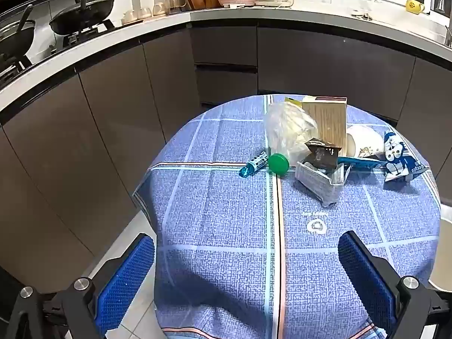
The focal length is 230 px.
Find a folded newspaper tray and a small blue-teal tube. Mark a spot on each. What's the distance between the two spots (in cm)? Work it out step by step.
Folded newspaper tray: at (319, 179), depth ~ 32.2 cm
Small blue-teal tube: at (253, 164), depth ~ 37.1 cm
Difference in the image plane ~ 9.8 cm
Depth difference = 37.1 - 32.2 = 4.9 cm
Total distance = sqrt(difference in the image plane**2 + depth difference**2) = sqrt(9.8**2 + 4.9**2) = 11.0 cm
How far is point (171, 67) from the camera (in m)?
0.93
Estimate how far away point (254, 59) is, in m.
0.94
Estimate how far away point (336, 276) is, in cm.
24.2
